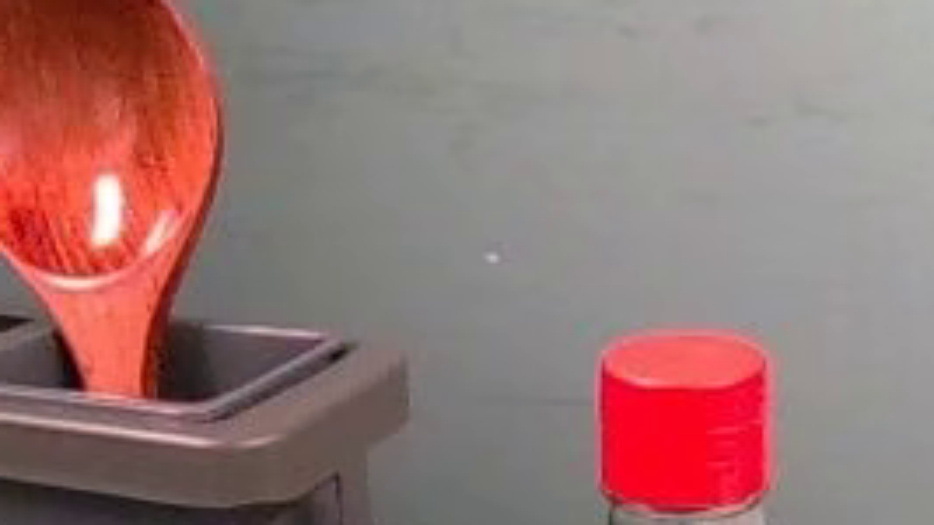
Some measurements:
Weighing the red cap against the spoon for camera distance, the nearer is the red cap.
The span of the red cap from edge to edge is 2.7 cm.
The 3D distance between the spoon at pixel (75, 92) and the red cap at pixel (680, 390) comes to 14.6 cm.
